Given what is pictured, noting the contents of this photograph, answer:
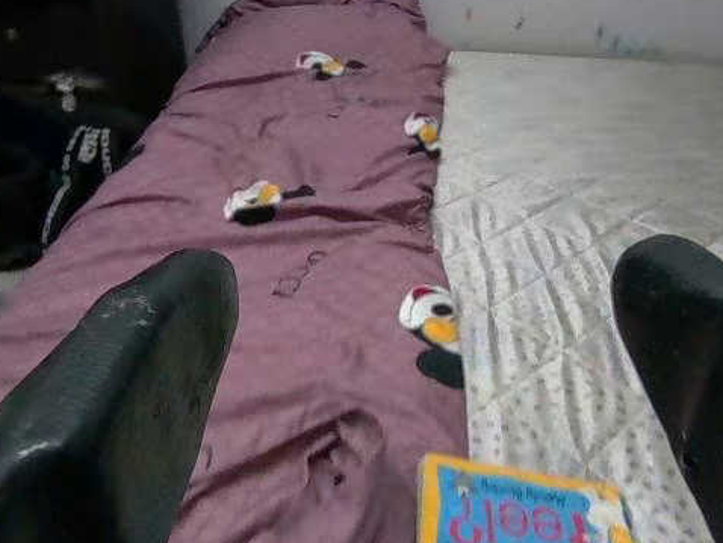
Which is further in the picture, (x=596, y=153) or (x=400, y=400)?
(x=596, y=153)

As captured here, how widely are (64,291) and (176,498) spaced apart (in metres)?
0.643

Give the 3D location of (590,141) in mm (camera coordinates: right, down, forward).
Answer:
(382, -217, 1005)

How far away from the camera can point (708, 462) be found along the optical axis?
76 mm

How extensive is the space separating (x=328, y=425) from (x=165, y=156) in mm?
594

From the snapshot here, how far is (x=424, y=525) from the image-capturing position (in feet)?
1.435

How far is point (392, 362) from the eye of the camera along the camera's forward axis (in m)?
0.566

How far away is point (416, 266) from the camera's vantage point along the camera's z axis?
684mm

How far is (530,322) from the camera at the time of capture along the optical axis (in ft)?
2.104

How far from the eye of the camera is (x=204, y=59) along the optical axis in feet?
3.809

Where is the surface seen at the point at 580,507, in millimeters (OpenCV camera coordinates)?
(165, 179, 466)

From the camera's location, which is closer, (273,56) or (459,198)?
(459,198)

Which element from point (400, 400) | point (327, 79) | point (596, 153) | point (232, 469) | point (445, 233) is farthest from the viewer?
point (327, 79)

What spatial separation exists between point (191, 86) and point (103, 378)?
1116 millimetres

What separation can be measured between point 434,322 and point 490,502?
0.645 ft

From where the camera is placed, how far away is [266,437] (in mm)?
435

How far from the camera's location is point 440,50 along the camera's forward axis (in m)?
1.218

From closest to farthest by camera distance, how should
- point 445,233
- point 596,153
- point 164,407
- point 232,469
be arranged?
1. point 164,407
2. point 232,469
3. point 445,233
4. point 596,153

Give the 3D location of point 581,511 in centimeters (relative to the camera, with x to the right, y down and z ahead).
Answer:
(16.6, 18.1, 46.4)

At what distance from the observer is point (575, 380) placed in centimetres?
57.6

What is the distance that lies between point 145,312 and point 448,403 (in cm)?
48.7

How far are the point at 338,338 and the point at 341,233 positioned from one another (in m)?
0.174

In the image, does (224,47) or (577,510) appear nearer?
(577,510)
